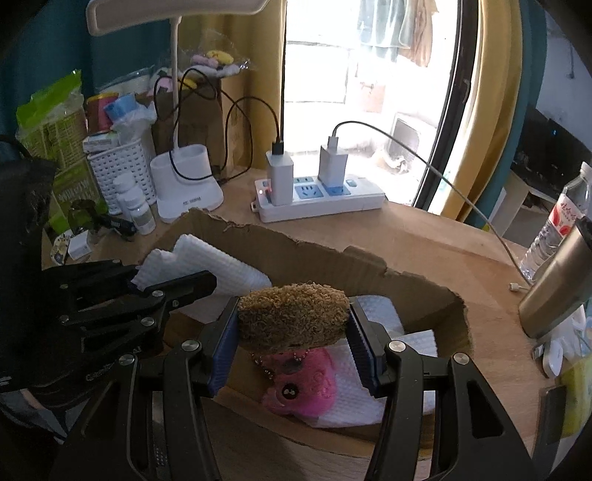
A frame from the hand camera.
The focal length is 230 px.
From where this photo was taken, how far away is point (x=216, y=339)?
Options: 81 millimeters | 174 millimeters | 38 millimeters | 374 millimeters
81 millimeters
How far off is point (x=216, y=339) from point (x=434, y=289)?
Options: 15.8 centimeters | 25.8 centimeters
15.8 centimeters
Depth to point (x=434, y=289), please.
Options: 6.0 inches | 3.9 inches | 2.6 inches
6.0 inches
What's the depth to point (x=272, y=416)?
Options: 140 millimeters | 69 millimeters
140 millimeters
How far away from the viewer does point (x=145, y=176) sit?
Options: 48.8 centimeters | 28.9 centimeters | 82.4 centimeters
28.9 centimeters
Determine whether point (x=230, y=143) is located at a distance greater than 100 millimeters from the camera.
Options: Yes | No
Yes
